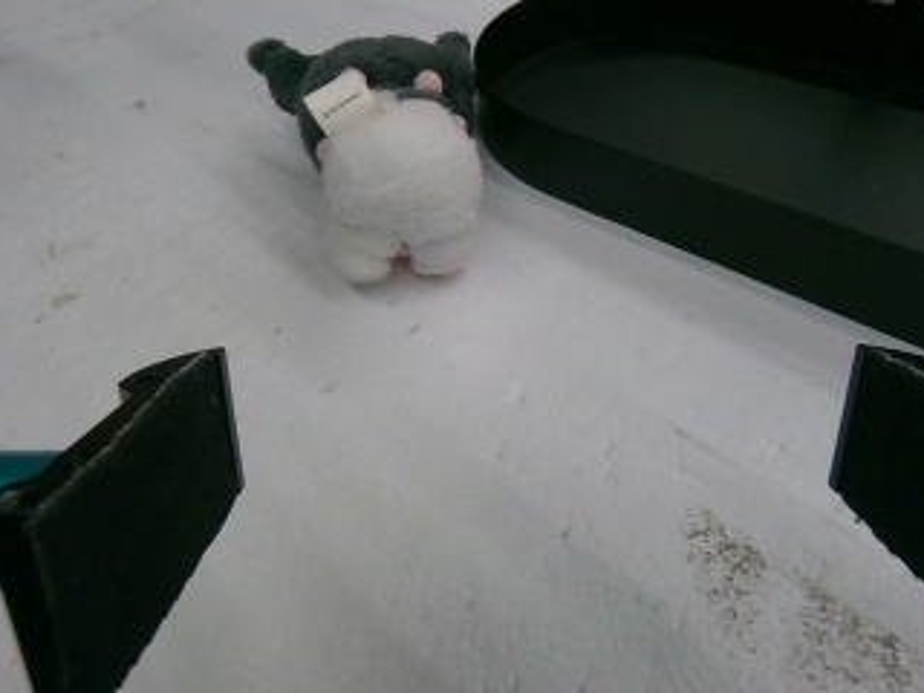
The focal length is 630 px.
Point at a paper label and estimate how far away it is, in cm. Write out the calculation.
Location: (342, 105)
Opposite edges: (316, 118), (367, 90)
Apparent size = √((367 - 316)² + (118 - 90)²) = 58 px
Actual size ≈ 1.7 cm
Distance = focal length × actual size / apparent size = 630 × 1.7 / 58 = 18.5 cm
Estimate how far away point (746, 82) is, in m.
0.287
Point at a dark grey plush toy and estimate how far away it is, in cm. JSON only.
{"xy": [397, 62], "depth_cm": 21.1}
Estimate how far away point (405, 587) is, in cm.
14.5
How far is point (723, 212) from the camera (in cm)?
19.6
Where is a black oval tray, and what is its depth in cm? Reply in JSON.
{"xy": [830, 140], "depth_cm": 25.3}
